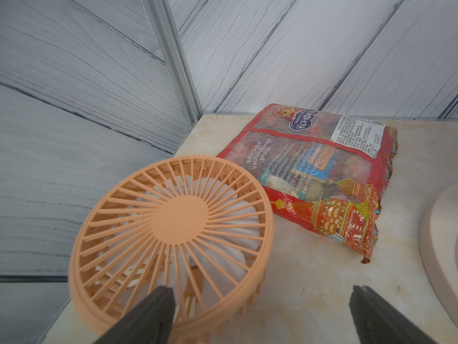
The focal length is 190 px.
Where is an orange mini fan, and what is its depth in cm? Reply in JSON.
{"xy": [181, 217], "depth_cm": 14.6}
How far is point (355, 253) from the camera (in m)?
0.185
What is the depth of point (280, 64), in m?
0.344
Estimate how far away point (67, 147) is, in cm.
24.0
